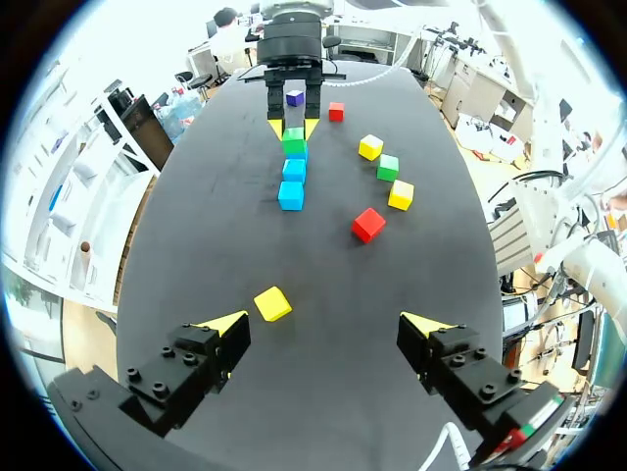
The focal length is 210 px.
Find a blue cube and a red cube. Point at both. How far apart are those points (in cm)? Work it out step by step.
Blue cube: at (290, 190), depth ≈ 28.1 cm
Red cube: at (368, 225), depth ≈ 25.8 cm
Offset across the image ≈ 11.5 cm
Depth offset = 28.1 - 25.8 = 2.3 cm
Straight-line distance = sqrt(offset across the image^2 + depth offset^2) = sqrt(11.5^2 + 2.3^2) = 11.7 cm
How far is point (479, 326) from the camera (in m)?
0.22
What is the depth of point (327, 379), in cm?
20.9
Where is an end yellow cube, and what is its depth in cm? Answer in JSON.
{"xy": [370, 146], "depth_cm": 31.4}
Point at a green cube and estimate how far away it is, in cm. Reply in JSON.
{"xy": [388, 164], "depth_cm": 29.8}
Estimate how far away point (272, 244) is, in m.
0.28
